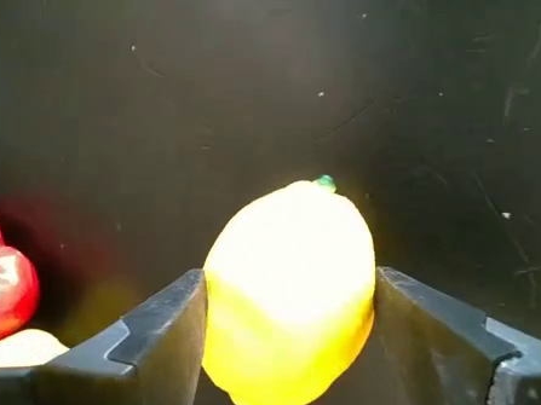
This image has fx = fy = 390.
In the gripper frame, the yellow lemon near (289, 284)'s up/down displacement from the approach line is 6 mm up.
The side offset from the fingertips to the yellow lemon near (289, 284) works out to 3 mm left.
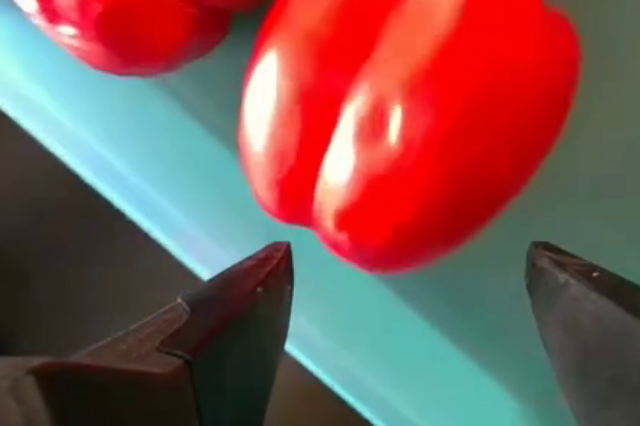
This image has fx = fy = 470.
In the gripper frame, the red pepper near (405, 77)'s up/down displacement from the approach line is 43 mm up.
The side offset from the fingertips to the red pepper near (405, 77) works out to 4 mm left.
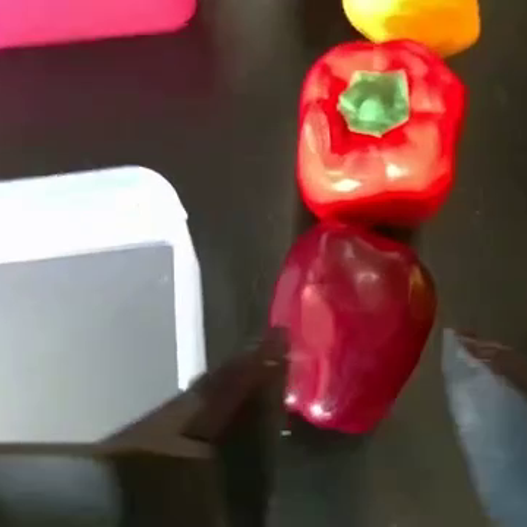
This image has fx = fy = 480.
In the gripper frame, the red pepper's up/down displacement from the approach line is 43 mm up.
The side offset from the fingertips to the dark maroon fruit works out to 3 mm left.
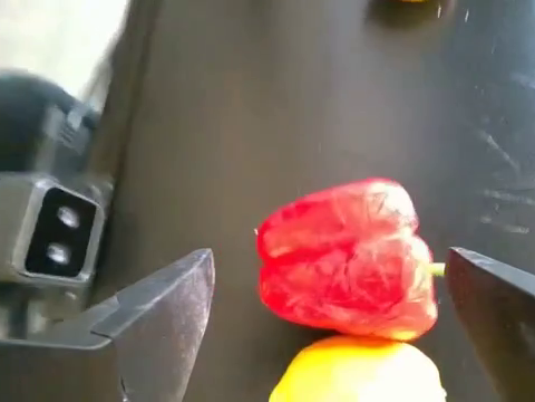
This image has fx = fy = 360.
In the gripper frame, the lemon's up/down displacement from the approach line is 55 mm down.
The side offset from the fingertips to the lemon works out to 13 mm right.
